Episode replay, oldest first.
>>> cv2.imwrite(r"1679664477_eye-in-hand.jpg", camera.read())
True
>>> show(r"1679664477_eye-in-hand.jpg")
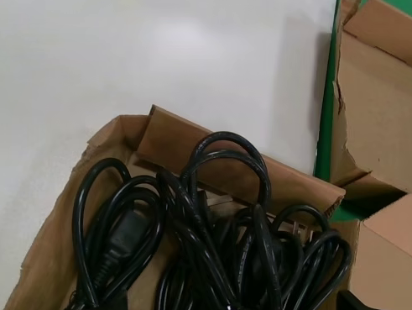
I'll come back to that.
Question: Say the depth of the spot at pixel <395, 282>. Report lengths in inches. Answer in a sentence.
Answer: Relative to the camera, the spot at pixel <395, 282> sits at a depth of 11.4 in.

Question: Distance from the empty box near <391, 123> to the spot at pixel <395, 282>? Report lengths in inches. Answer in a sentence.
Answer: As the crow flies, the spot at pixel <395, 282> to the empty box near <391, 123> is 7.8 in.

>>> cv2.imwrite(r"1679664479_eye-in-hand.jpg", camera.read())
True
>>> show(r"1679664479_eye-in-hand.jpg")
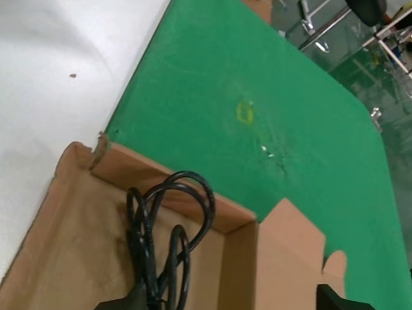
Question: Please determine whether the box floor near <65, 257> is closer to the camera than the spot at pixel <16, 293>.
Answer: no

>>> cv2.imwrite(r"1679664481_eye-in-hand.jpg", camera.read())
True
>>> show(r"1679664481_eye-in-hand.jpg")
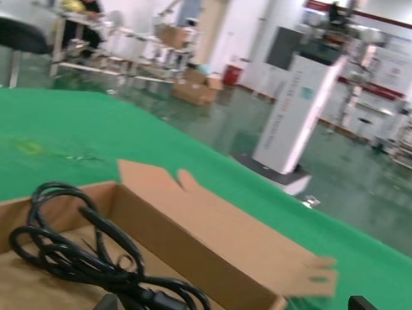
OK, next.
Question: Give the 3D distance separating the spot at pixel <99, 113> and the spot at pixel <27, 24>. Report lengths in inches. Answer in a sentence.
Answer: The vector from the spot at pixel <99, 113> to the spot at pixel <27, 24> has a length of 65.1 in.

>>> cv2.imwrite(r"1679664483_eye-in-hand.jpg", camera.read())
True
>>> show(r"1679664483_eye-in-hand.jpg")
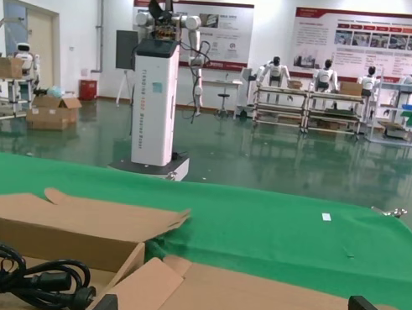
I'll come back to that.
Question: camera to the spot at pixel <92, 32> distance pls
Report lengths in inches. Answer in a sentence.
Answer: The depth of the spot at pixel <92, 32> is 274.4 in.

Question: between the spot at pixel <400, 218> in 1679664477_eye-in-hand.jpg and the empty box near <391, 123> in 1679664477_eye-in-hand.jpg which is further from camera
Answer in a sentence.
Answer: Of the spot at pixel <400, 218> in 1679664477_eye-in-hand.jpg and the empty box near <391, 123> in 1679664477_eye-in-hand.jpg, the more remote from the camera is the empty box near <391, 123> in 1679664477_eye-in-hand.jpg.

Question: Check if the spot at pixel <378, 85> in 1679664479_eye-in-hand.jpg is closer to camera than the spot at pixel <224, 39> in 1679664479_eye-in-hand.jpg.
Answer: no

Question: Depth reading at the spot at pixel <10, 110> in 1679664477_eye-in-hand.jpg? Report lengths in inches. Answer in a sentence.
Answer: The distance between the lens and the spot at pixel <10, 110> in 1679664477_eye-in-hand.jpg is 10.8 in.

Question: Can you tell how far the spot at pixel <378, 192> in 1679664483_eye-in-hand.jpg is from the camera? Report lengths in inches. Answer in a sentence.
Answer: From where the picture was taken, the spot at pixel <378, 192> in 1679664483_eye-in-hand.jpg is about 127.2 in away.

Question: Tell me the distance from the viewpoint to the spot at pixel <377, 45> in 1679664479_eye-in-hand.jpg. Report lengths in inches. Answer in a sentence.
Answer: Relative to the camera, the spot at pixel <377, 45> in 1679664479_eye-in-hand.jpg sits at a depth of 170.5 in.

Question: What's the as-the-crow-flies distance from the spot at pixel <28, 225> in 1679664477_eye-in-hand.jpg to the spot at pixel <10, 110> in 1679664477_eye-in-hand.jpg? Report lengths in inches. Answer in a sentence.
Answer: The estimated distance from the spot at pixel <10, 110> in 1679664477_eye-in-hand.jpg to the spot at pixel <28, 225> in 1679664477_eye-in-hand.jpg is 3.9 in.

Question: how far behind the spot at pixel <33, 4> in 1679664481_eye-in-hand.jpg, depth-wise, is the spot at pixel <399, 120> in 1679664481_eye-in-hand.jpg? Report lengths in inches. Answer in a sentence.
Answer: Compared with the spot at pixel <33, 4> in 1679664481_eye-in-hand.jpg, the spot at pixel <399, 120> in 1679664481_eye-in-hand.jpg is farther from the lens by 61.9 in.

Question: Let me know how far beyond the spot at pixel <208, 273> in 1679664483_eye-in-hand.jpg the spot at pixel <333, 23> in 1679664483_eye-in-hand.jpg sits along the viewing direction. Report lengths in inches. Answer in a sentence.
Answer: Behind the spot at pixel <208, 273> in 1679664483_eye-in-hand.jpg, at a greater camera distance, sits the spot at pixel <333, 23> in 1679664483_eye-in-hand.jpg, by 220.9 in.

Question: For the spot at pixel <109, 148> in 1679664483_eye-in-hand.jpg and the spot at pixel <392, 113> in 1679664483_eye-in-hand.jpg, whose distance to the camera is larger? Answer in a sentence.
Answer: When the spot at pixel <109, 148> in 1679664483_eye-in-hand.jpg and the spot at pixel <392, 113> in 1679664483_eye-in-hand.jpg are compared by camera distance, the farther is the spot at pixel <392, 113> in 1679664483_eye-in-hand.jpg.

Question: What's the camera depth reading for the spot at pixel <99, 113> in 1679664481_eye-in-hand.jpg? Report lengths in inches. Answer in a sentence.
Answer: From where the picture was taken, the spot at pixel <99, 113> in 1679664481_eye-in-hand.jpg is about 31.5 in away.

